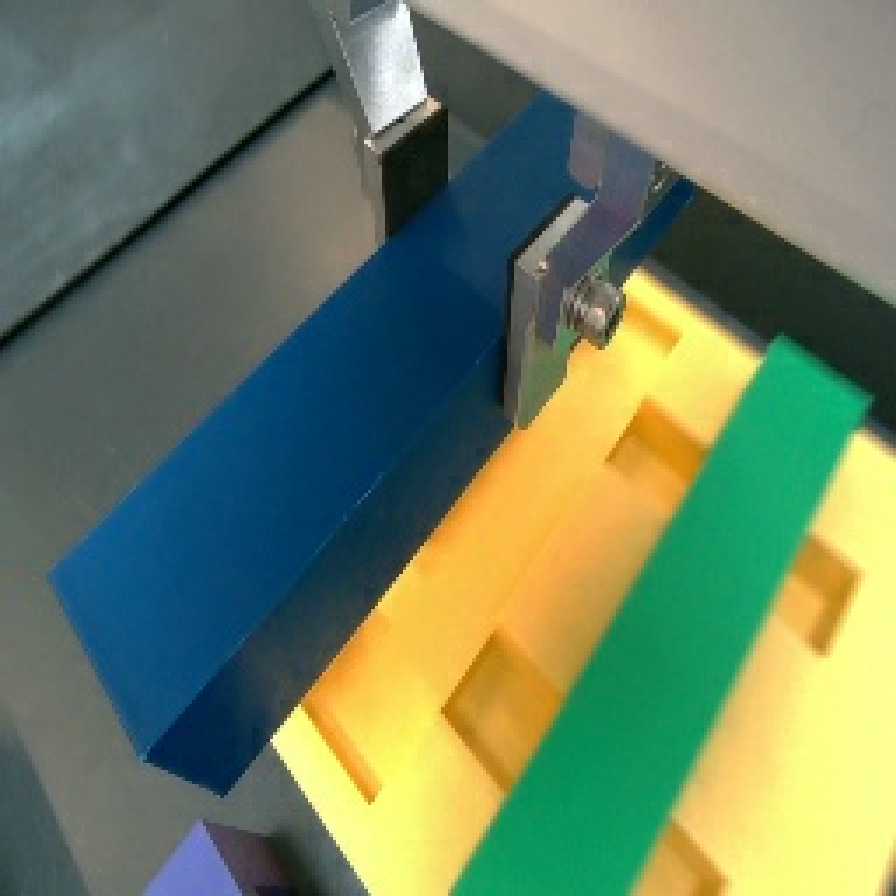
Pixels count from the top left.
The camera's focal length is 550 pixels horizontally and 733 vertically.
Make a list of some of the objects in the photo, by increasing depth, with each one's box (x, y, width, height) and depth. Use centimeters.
- green rectangular block: [455, 340, 413, 556], 15.7 cm
- yellow board with slots: [273, 273, 623, 623], 19.8 cm

